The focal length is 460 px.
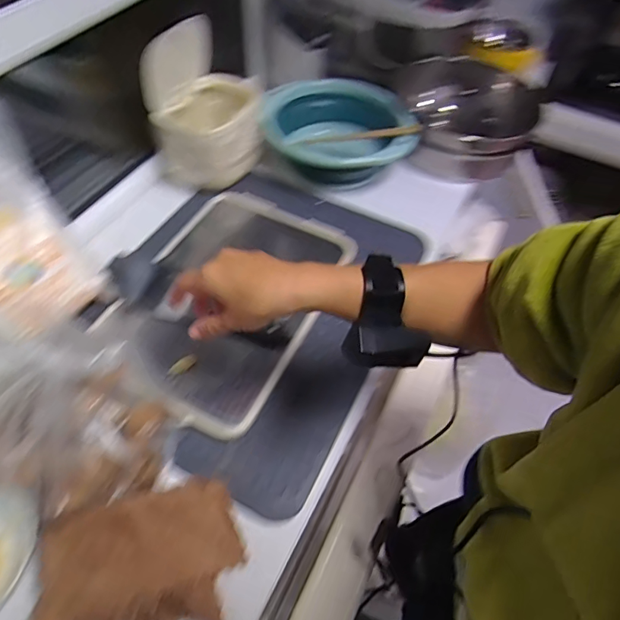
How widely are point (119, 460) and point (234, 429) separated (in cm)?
12.8

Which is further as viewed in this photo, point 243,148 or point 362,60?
point 362,60

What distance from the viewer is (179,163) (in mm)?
716

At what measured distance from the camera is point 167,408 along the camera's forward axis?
518 millimetres

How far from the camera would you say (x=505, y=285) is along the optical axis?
33.7cm

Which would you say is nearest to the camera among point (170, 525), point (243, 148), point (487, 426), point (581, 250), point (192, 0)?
point (581, 250)

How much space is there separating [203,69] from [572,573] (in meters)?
0.784

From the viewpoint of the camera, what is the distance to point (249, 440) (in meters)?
0.521

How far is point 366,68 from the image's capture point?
0.906 meters

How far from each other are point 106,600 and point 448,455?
1.087m

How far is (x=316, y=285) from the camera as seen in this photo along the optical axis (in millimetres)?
369

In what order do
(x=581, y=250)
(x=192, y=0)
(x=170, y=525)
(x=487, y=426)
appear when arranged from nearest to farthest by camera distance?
(x=581, y=250) < (x=170, y=525) < (x=192, y=0) < (x=487, y=426)

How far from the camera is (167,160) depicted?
719 millimetres

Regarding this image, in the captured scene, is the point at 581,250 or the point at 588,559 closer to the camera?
the point at 588,559

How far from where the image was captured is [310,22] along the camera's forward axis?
90.7 cm

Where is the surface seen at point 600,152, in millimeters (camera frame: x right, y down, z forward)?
(659, -358, 1035)

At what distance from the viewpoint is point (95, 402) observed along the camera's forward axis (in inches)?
18.07

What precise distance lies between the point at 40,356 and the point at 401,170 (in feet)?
2.085

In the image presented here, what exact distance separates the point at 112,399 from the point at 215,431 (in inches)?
4.60

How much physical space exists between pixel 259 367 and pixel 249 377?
0.66 inches

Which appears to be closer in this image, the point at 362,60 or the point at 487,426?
the point at 362,60

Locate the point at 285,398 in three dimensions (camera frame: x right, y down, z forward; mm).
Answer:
(-30, 107, 551)

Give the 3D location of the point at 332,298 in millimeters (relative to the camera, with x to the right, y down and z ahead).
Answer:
(19, -9, 373)
